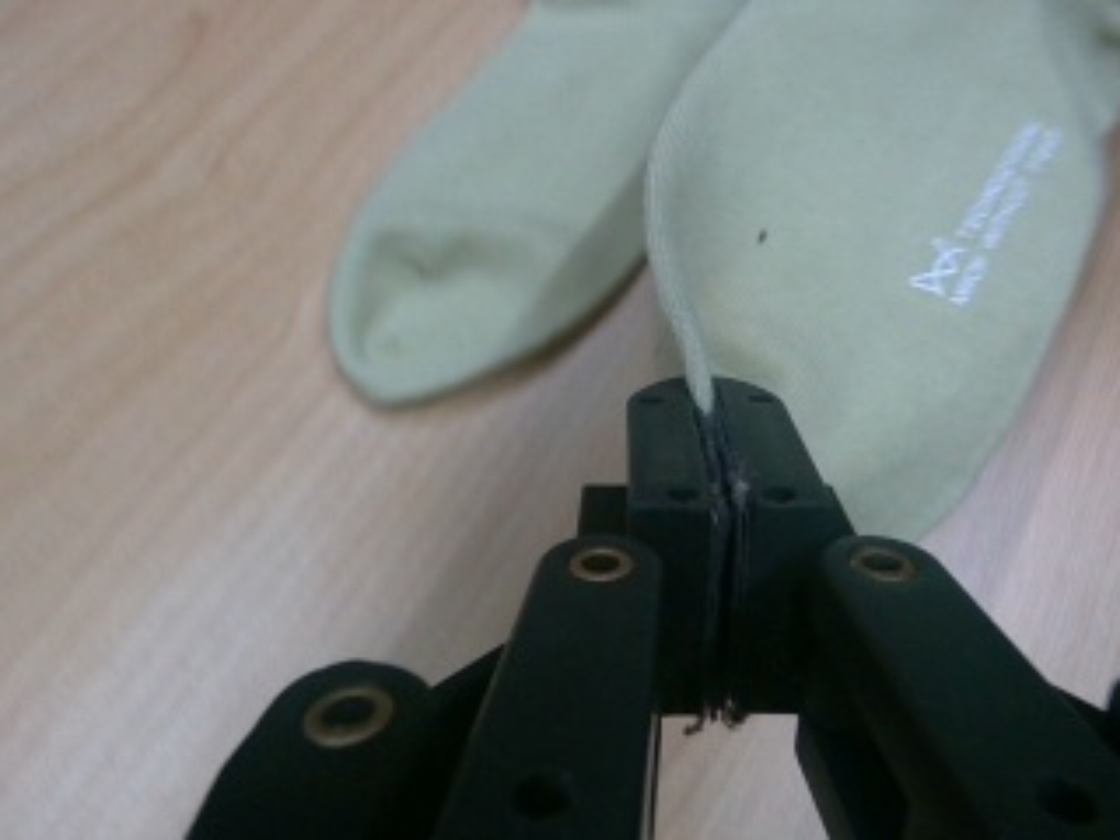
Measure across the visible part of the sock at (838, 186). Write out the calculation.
Real size ≈ 8.0 cm
Edges: (669, 114), (1068, 285)
Size in the image = √((1068 − 669)² + (285 − 114)²) = 434 px
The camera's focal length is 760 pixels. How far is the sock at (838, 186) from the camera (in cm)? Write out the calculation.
Distance = focal length × real size ÷ size in the image = 760 × 8.0 ÷ 434 = 14.0 cm
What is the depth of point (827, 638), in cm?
7.2
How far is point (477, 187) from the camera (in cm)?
21.1
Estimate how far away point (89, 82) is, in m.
0.222
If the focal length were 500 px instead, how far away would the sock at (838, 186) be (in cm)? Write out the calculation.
Distance = focal length × real size ÷ size in the image = 500 × 8.0 ÷ 434 = 9.2 cm
